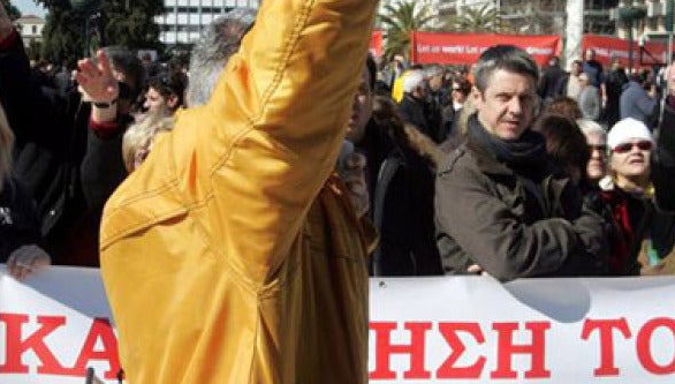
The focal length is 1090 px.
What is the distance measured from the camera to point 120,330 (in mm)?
1861

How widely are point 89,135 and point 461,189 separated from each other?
1.38 m

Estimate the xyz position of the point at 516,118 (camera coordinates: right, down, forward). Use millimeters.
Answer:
(640, -264, 3908)

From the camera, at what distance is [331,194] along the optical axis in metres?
1.84

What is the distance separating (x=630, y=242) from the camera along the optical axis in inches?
183

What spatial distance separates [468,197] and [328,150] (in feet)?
7.25

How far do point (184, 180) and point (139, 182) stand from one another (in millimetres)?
140

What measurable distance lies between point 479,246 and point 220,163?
2.18m

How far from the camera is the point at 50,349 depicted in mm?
3626

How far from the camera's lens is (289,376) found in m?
1.71

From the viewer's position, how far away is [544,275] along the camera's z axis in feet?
12.4

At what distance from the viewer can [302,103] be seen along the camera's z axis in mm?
1432

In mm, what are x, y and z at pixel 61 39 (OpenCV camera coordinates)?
(-13587, -7485, 52921)

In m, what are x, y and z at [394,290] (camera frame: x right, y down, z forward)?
(0.20, 0.34, 3.77)

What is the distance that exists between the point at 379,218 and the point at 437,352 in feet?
2.30

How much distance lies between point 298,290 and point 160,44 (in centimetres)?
6014

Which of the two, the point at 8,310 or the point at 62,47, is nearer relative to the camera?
the point at 8,310

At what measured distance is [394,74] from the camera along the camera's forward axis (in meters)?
21.9

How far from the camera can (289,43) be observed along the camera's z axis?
141 cm

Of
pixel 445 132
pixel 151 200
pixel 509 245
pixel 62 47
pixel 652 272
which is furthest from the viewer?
pixel 62 47

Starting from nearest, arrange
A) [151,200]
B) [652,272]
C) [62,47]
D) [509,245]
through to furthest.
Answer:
[151,200] → [509,245] → [652,272] → [62,47]

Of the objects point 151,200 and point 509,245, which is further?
point 509,245

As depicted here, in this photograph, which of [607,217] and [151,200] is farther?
[607,217]
